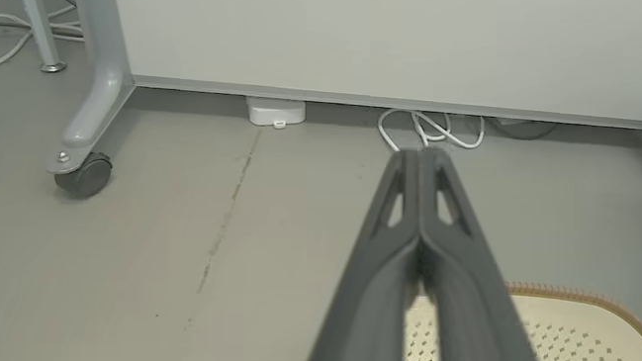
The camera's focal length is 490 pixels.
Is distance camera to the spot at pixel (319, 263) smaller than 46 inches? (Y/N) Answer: Y.
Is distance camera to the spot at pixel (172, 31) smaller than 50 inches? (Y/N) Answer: Y.
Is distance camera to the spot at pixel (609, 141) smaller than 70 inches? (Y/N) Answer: Y.
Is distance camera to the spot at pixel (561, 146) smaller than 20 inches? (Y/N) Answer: N.
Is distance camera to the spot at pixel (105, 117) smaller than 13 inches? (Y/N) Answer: N.
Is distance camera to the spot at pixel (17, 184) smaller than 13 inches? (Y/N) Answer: N.
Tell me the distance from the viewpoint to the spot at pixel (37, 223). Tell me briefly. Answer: About 28.0 inches from the camera.
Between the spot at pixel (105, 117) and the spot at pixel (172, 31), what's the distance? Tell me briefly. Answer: My estimate is 6.1 inches.
